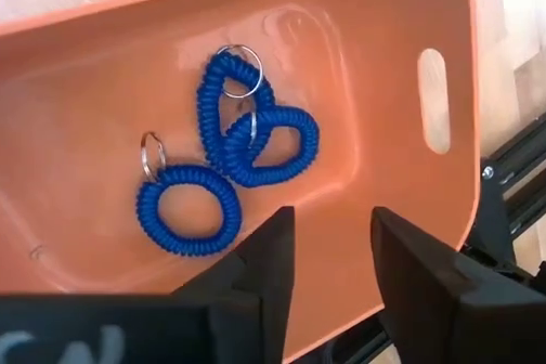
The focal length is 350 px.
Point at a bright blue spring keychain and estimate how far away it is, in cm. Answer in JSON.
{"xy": [233, 148], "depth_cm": 17.1}
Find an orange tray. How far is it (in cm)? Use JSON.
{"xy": [79, 76], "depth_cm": 14.8}
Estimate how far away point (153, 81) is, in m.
0.159
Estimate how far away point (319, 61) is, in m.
0.186
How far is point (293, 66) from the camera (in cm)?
18.2
